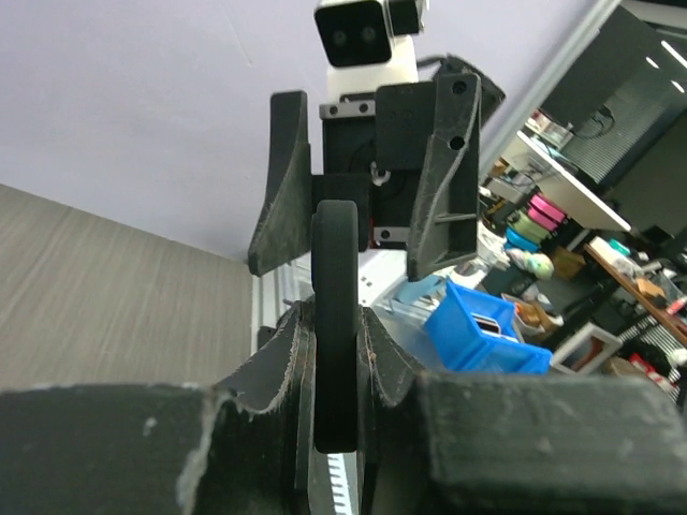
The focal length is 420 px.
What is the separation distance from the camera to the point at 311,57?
0.63 metres

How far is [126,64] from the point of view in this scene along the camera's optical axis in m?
0.58

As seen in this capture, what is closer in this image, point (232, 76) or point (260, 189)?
point (232, 76)

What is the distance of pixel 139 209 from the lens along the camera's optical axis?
706 mm

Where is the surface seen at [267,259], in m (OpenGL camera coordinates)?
(-0.039, 0.000, -0.214)

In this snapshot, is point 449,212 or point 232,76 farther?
point 232,76

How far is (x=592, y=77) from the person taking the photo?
89.1 centimetres

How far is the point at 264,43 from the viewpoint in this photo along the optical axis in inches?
23.77

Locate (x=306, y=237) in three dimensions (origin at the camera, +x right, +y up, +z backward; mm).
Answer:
(-24, 14, -261)

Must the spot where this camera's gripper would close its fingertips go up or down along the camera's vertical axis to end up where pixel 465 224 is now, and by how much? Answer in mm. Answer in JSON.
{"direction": "up", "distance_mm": 37}

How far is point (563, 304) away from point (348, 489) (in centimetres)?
393.5

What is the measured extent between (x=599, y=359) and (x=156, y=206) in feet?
11.00

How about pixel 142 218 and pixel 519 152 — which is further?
pixel 519 152

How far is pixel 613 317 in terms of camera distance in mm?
3344

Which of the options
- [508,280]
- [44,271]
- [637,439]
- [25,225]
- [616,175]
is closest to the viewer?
[637,439]

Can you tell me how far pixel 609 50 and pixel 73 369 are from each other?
1.11 meters

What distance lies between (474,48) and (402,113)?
51.7 cm

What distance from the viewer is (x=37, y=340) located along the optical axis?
45.7 cm

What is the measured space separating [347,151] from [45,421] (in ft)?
0.83

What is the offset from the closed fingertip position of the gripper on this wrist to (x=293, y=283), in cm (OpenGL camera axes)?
(-9.2, -2.7, -63.9)

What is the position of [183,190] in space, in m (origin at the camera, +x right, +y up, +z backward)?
(-0.272, 0.117, -0.707)

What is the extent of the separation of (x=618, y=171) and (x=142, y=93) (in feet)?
16.05

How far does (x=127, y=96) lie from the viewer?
0.61m

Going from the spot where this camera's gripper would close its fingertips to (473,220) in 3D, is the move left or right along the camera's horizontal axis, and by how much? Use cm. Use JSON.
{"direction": "right", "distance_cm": 7.4}

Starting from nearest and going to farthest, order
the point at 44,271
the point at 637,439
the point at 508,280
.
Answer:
1. the point at 637,439
2. the point at 44,271
3. the point at 508,280

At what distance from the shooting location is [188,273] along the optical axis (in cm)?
66.5

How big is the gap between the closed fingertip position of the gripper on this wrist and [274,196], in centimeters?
9.5
